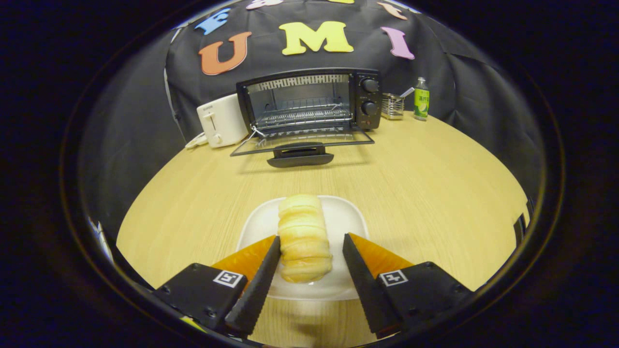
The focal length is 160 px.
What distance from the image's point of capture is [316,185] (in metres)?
0.23

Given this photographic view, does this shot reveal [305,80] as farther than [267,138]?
No

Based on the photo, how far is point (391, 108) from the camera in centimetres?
43.8

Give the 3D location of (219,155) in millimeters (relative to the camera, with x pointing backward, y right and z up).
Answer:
(-366, -257, 66)

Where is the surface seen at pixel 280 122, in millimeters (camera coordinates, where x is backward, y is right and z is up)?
(-391, -90, 167)

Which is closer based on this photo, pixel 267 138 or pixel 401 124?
pixel 267 138

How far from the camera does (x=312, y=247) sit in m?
0.12

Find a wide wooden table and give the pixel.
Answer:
[434,178]

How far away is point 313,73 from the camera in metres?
0.26

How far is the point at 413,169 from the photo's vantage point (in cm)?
23.8

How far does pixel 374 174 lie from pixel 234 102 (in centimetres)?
38.9

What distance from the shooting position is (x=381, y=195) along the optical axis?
196 mm

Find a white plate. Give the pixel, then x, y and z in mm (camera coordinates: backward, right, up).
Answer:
[348,222], at (-163, 39, -58)

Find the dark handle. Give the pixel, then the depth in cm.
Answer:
(300, 156), 25.5 cm

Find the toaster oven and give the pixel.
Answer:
(309,101)

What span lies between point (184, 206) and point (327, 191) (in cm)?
24.9

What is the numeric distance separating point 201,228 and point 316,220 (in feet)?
0.53

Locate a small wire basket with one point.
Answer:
(392, 107)

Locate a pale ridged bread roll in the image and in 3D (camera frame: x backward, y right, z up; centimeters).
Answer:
(302, 236), at (-12.5, -1.0, -6.0)

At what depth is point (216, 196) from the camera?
217 mm

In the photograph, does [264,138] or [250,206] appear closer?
[250,206]

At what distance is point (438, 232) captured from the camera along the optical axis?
0.13 meters

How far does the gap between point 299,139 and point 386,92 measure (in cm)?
63.8
